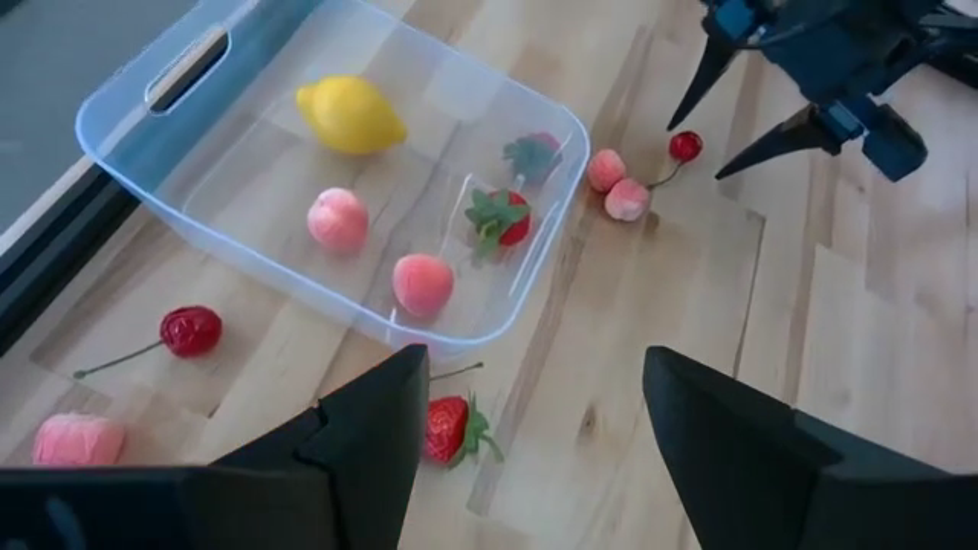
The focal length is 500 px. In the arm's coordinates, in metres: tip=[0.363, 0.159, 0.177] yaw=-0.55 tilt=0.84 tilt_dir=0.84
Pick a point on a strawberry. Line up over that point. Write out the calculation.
Strawberry: at (448, 428)
Going straight down, the gripper lands at: (456, 456)
Gap right in the picture: about -0.006 m
Gap up in the picture: about 0.012 m
Picture right, in the arm's axes = (cos(yaw), sin(yaw)) = (cos(-0.55), sin(-0.55)) = (0.853, -0.523)
Picture up, in the arm's axes = (-sin(yaw), cos(yaw)) = (0.523, 0.853)
Move = gap right * picture right + gap up * picture up = -0.006 * (0.853, -0.523) + 0.012 * (0.523, 0.853) = (0.001, 0.013) m
Target = tip + move = (0.363, 0.159) + (0.001, 0.013) = (0.364, 0.172) m
Distance to move = sqrt(0.001^2 + 0.013^2) = 0.013 m
Lined up before the move (within 0.02 m)? 0.013 < 0.02, so yes
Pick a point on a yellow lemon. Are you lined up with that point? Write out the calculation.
Yellow lemon: at (352, 113)
Going straight down, the gripper lands at: (456, 456)
Gap right in the picture: about -0.069 m
Gap up in the picture: about 0.174 m
Picture right, in the arm's axes = (cos(yaw), sin(yaw)) = (cos(-0.55), sin(-0.55)) = (0.853, -0.523)
Picture up, in the arm's axes = (-sin(yaw), cos(yaw)) = (0.523, 0.853)
Move = gap right * picture right + gap up * picture up = -0.069 * (0.853, -0.523) + 0.174 * (0.523, 0.853) = (0.032, 0.185) m
Target = tip + move = (0.363, 0.159) + (0.032, 0.185) = (0.395, 0.344) m
Distance to move = sqrt(0.032^2 + 0.185^2) = 0.188 m
Lined up (within 0.02 m)? 0.188 >= 0.02, so no
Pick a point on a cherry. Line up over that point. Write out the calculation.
Cherry: at (193, 330)
Going straight down, the gripper lands at: (456, 456)
Gap right in the picture: about -0.127 m
Gap up in the picture: about 0.051 m
Picture right, in the arm's axes = (cos(yaw), sin(yaw)) = (cos(-0.55), sin(-0.55)) = (0.853, -0.523)
Picture up, in the arm's axes = (-sin(yaw), cos(yaw)) = (0.523, 0.853)
Move = gap right * picture right + gap up * picture up = -0.127 * (0.853, -0.523) + 0.051 * (0.523, 0.853) = (-0.082, 0.110) m
Target = tip + move = (0.363, 0.159) + (-0.082, 0.110) = (0.281, 0.269) m
Distance to move = sqrt((-0.082)^2 + 0.110^2) = 0.137 m
Lined up before the move (within 0.02 m)? 0.137 >= 0.02, so no
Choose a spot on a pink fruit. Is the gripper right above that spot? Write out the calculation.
Pink fruit: at (77, 440)
Going straight down, the gripper lands at: (456, 456)
Gap right in the picture: about -0.157 m
Gap up in the picture: about 0.000 m
Picture right, in the arm's axes = (cos(yaw), sin(yaw)) = (cos(-0.55), sin(-0.55)) = (0.853, -0.523)
Picture up, in the arm's axes = (-sin(yaw), cos(yaw)) = (0.523, 0.853)
Move = gap right * picture right + gap up * picture up = -0.157 * (0.853, -0.523) + 0.000 * (0.523, 0.853) = (-0.134, 0.082) m
Target = tip + move = (0.363, 0.159) + (-0.134, 0.082) = (0.229, 0.241) m
Distance to move = sqrt((-0.134)^2 + 0.082^2) = 0.157 m
Lined up (within 0.02 m)? 0.157 >= 0.02, so no
